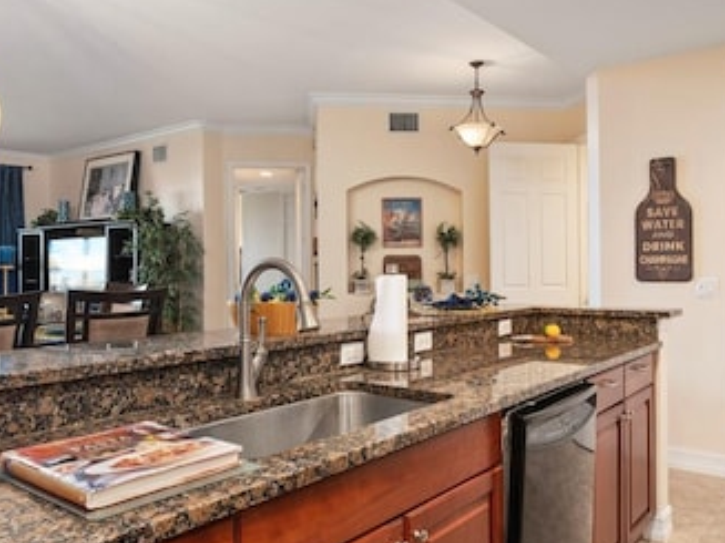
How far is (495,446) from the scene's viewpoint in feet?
6.07

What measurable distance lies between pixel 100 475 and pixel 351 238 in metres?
4.79

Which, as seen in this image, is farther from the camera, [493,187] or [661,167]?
[493,187]

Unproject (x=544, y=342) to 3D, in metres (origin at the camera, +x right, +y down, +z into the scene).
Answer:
(0.85, 0.33, 3.16)

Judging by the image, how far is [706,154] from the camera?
13.0 feet

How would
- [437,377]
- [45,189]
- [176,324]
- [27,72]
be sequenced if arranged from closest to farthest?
1. [437,377]
2. [27,72]
3. [176,324]
4. [45,189]

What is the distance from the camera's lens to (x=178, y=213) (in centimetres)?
717

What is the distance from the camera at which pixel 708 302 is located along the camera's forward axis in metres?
3.98

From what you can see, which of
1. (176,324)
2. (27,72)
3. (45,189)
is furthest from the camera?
(45,189)

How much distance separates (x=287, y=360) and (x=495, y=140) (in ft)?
13.4

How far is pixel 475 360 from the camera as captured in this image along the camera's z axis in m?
2.68

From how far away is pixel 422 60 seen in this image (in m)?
4.79

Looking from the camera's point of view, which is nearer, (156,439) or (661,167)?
(156,439)

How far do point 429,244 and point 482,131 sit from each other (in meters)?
1.35

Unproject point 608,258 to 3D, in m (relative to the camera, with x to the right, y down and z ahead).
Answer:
(1.58, -0.09, 4.32)

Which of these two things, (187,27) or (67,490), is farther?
(187,27)

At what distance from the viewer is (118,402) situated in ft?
5.40

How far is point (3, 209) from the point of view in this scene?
827 cm

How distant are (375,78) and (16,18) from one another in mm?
2502

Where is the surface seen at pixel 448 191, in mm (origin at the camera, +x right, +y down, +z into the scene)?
(773, -712, 5993)

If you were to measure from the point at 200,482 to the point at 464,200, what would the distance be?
5.03 metres

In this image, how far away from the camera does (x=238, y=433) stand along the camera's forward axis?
174 centimetres

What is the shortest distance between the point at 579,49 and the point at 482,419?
2947 mm
